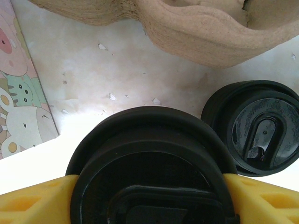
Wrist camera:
What's the distance from the claw tips to the loose flat black lid near (262,128)? It measures 11.5 centimetres.
What's the distance from the claw tips to the takeout coffee near (149,158)? It measures 2.6 centimetres.
